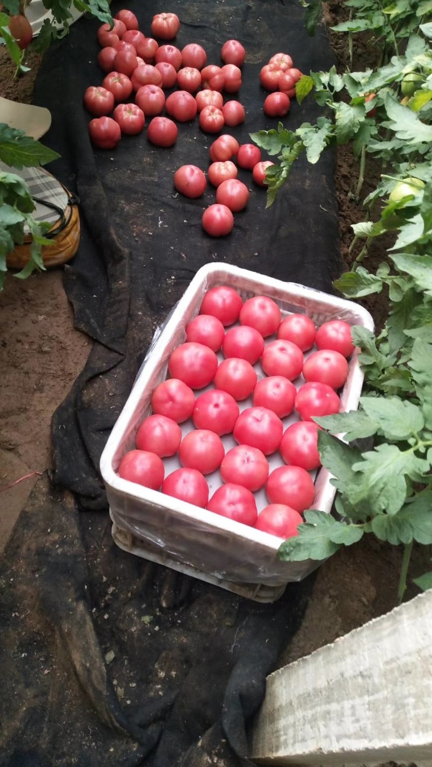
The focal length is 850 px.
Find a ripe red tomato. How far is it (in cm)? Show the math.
Location: (234, 504)
Opposite edges: (213, 494), (256, 514)
Size in the image = √((256 - 213)² + (514 - 494)²) = 47 px
True size ≈ 7.9 cm
Distance from the camera = focal length · true size / size in the image = 850 · 7.9 / 47 = 142.9 cm
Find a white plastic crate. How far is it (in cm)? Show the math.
Location: (188, 521)
Opposite edges: (188, 574), (259, 274)
Size in the image = √((259 - 188)² + (574 - 274)²) = 308 px
True size ≈ 52.5 cm
Distance from the camera = focal length · true size / size in the image = 850 · 52.5 / 308 = 144.9 cm
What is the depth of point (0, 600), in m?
1.496
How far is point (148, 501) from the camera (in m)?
1.349
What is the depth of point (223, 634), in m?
1.507
